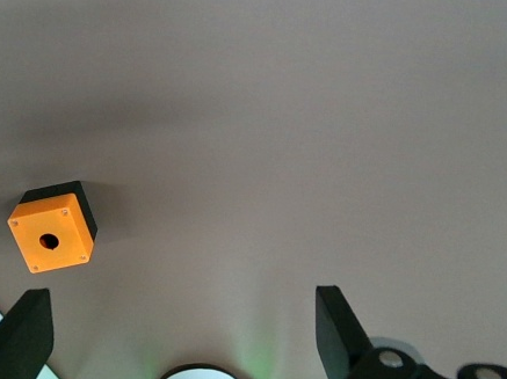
<question>How far in front of the tool tip does the orange box at pixel (52, 224) sit along the gripper's pointing direction, ignoring sideways offset, in cm? Just the number.</question>
<answer>33.0</answer>
<question>To grab the orange box at pixel (52, 224), do I steer left or right?</question>
<answer>left</answer>
